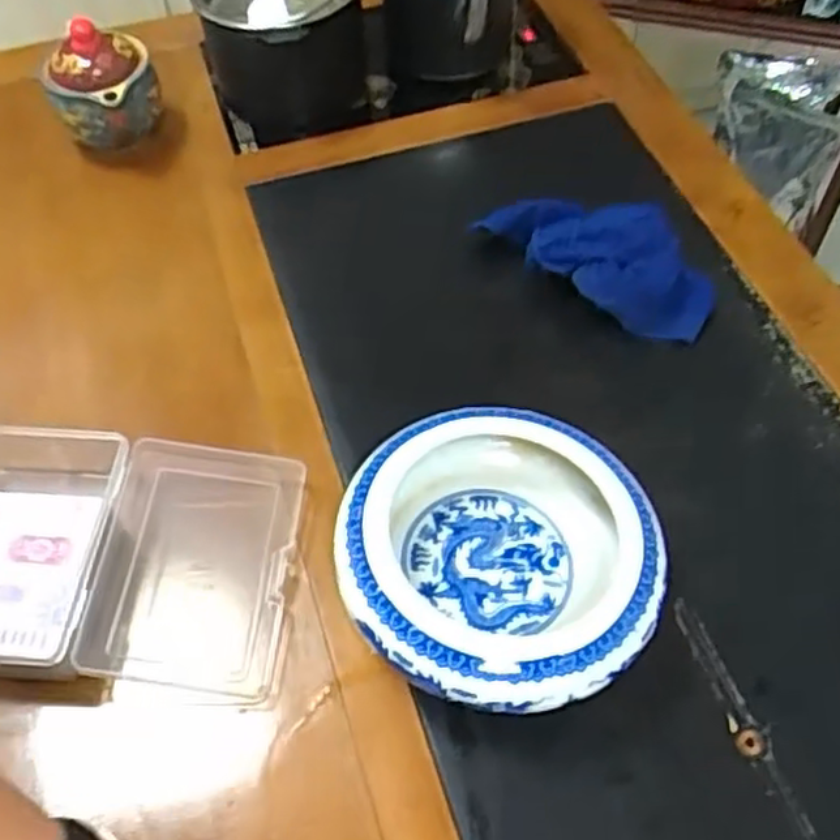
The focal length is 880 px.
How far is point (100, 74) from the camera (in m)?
0.767
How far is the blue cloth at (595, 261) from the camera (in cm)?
70.7
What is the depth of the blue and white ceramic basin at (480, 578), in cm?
54.6
